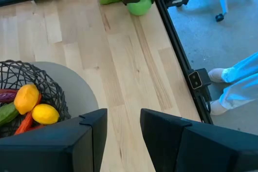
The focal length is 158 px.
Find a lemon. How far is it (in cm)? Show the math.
Position in the image: (45, 114)
Edge pixels: (32, 114), (58, 114)
Apparent span = 58 - 32 = 26 px
True span ≈ 6.4 cm
Depth = focal length × true span / apparent span = 158 × 6.4 / 26 = 38.9 cm
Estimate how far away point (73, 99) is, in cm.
44.8
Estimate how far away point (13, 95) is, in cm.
40.1
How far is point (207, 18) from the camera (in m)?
1.352
